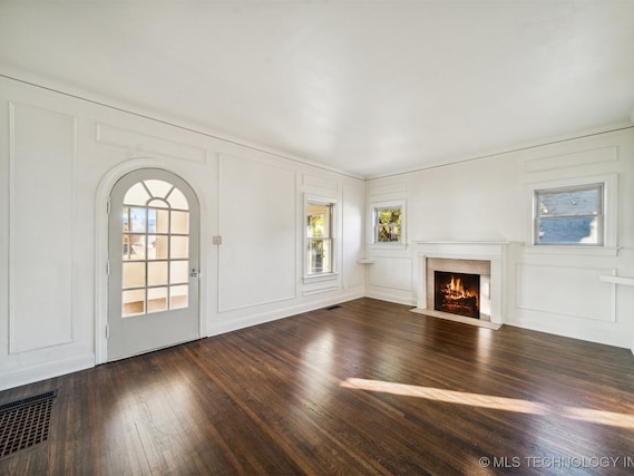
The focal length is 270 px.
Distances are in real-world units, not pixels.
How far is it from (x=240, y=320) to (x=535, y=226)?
4719 mm

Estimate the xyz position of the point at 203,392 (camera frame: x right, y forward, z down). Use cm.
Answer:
(-99, 240, 136)

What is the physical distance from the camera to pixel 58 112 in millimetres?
2764

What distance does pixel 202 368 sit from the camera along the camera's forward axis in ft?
9.39

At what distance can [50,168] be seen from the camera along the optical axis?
2.72m

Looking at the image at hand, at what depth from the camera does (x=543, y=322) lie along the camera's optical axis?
3853 millimetres

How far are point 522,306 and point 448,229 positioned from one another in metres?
1.68

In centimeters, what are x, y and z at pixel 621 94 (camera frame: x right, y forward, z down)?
(313, 265, -148)

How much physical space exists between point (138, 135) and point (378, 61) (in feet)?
9.16

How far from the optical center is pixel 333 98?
2834 mm

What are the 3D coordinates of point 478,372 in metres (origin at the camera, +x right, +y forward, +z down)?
(1.65, 2.68, 1.37)

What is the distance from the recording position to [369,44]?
6.71 ft

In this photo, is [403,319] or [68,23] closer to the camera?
[68,23]

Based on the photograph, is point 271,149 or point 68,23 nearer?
point 68,23

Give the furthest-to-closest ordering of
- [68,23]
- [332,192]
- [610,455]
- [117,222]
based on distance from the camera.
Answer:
1. [332,192]
2. [117,222]
3. [68,23]
4. [610,455]

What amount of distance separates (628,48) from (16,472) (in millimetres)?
5072

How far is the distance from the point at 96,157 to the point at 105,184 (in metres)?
0.29

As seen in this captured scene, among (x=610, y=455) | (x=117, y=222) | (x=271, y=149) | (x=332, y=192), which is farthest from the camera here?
(x=332, y=192)

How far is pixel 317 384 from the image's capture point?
252cm

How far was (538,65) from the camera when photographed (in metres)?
2.21

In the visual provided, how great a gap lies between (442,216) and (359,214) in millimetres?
1840

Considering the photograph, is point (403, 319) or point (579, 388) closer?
point (579, 388)

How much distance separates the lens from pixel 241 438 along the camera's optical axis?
6.07 feet
